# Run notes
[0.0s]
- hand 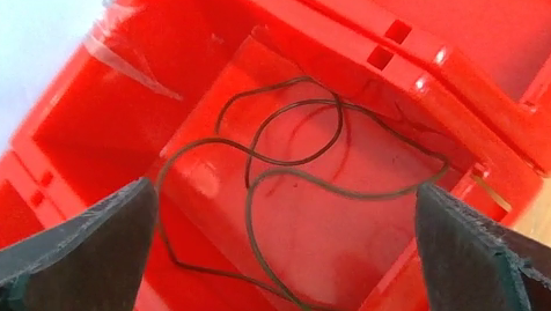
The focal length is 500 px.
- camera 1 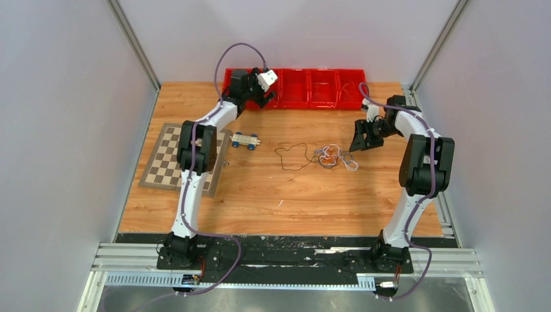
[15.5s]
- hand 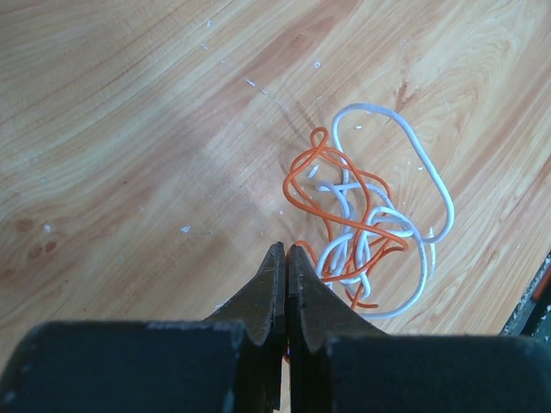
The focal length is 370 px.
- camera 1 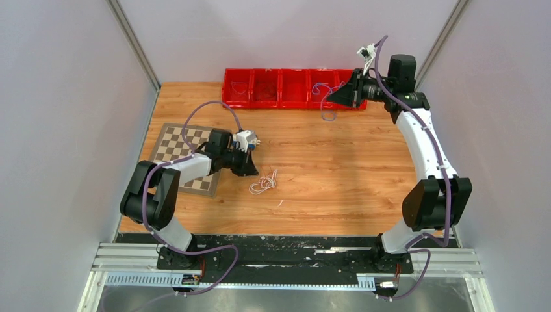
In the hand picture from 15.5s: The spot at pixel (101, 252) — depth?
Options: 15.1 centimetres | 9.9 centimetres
15.1 centimetres
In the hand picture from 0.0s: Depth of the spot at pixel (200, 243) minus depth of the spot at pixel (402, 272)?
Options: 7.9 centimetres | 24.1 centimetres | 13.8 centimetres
7.9 centimetres
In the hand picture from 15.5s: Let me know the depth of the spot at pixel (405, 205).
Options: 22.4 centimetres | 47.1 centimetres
22.4 centimetres
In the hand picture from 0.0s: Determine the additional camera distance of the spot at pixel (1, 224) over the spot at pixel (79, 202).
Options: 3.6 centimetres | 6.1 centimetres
3.6 centimetres
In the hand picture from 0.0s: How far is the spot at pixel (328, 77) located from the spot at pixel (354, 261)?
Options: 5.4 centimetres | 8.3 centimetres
8.3 centimetres
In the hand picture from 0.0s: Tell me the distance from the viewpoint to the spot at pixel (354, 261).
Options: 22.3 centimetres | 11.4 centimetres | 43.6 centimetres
22.3 centimetres
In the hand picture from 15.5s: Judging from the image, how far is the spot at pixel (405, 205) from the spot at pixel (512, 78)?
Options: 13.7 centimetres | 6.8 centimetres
13.7 centimetres
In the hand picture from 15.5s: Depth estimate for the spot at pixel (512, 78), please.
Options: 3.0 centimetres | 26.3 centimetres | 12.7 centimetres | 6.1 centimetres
26.3 centimetres
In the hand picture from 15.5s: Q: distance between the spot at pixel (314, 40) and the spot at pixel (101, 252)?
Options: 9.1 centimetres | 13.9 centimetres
13.9 centimetres
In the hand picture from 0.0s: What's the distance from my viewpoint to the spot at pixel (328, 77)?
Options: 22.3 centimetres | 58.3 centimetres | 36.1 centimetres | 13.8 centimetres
22.3 centimetres
